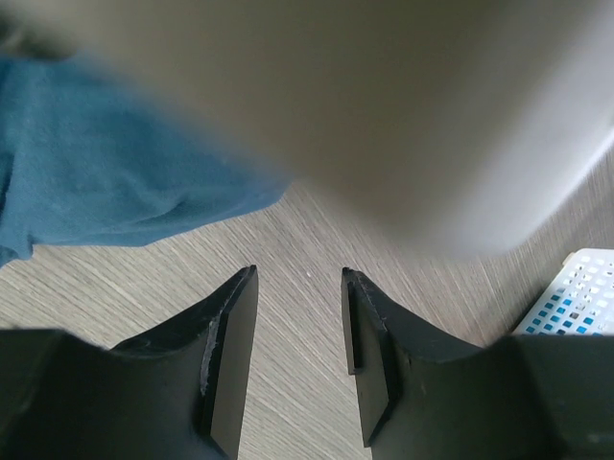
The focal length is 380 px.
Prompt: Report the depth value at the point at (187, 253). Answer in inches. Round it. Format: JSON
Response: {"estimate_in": 9}

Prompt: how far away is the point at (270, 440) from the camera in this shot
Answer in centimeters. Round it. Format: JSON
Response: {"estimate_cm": 30}

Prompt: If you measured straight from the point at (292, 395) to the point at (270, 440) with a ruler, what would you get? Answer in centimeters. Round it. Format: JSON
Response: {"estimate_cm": 4}

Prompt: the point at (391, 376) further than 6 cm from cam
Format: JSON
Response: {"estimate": true}

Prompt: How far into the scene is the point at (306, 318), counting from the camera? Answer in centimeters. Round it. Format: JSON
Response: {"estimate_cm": 27}

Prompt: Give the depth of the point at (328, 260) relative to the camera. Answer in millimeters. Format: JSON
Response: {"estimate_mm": 264}

